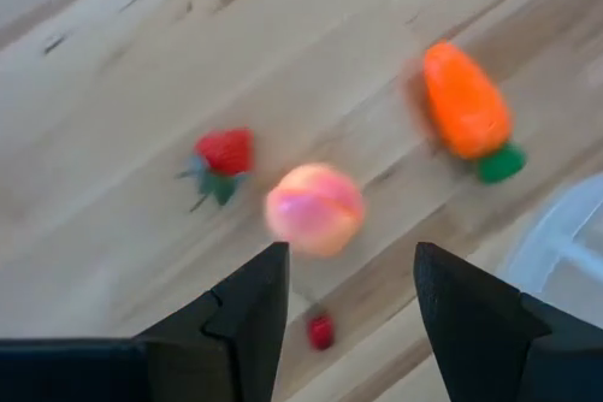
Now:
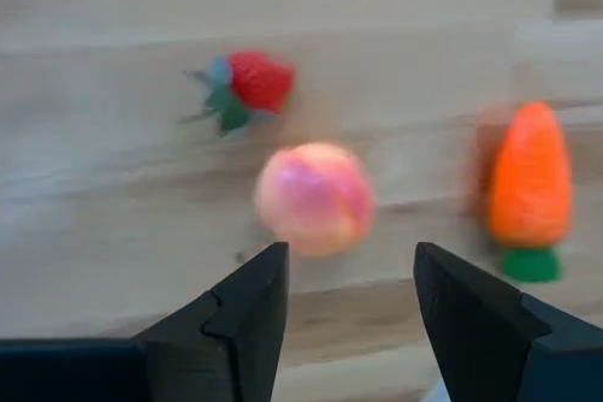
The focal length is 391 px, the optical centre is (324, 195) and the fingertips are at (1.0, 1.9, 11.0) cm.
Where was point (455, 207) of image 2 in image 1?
[422, 151]
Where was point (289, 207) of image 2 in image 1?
[297, 228]
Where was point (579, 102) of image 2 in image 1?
[471, 19]
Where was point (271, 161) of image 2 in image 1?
[268, 202]
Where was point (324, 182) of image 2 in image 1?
[313, 196]
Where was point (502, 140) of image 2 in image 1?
[426, 85]
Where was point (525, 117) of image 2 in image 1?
[432, 59]
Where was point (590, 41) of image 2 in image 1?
out of view
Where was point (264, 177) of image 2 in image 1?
[269, 216]
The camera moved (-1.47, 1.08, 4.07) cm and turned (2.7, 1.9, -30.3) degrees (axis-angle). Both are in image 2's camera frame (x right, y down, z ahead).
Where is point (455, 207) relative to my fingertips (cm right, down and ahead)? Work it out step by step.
Match in image 1: (422, 151)
Lens distortion: small
Without the rotation = (422, 151) rotated by (-2.7, -1.9, 30.3) degrees = (413, 221)
Parallax in x = 413 − 455 = -42 px
Pixels from centre = 413 − 324 = 89 px
Depth = (focal length × move right − pixels from centre × move ahead) / parallax = (391 × (-1.47) − 89 × 4.07) / (-42) = (-574.77 − 362.23) / (-42) = -937 / (-42) = 22.3 cm
Right of the camera = (x − centre x) × depth / focal length = (455 − 324) × 22.3 / 391 = 7.5 cm
Down from the camera = (y − centre y) × depth / focal length = (207 − 195) × 22.3 / 391 = 0.7 cm
Offset = (right, down, depth) − fingertips = (7.5, 0.7, 22.3) − (1.0, 1.9, 11.0) = (6.5, -1.2, 11.3) cm
Would closing now pinch that exact spot? no
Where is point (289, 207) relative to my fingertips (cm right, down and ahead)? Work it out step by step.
Match in image 1: (297, 228)
Lens distortion: small
Without the rotation = (297, 228) rotated by (-2.7, -1.9, 30.3) degrees = (267, 224)
Parallax in x = 267 − 289 = -22 px
Pixels from centre = 267 − 324 = -57 px
Depth = (focal length × move right − pixels from centre × move ahead) / parallax = (391 × (-1.47) − (-57) × 4.07) / (-22) = (-574.77 − (-231.99)) / (-22) = -342.78 / (-22) = 15.6 cm
Right of the camera = (x − centre x) × depth / focal length = (289 − 324) × 15.6 / 391 = -1.4 cm
Down from the camera = (y − centre y) × depth / focal length = (207 − 195) × 15.6 / 391 = 0.5 cm
Offset = (right, down, depth) − fingertips = (-1.4, 0.5, 15.6) − (1.0, 1.9, 11.0) = (-2.4, -1.4, 4.6) cm
Would closing now pinch that exact spot? no
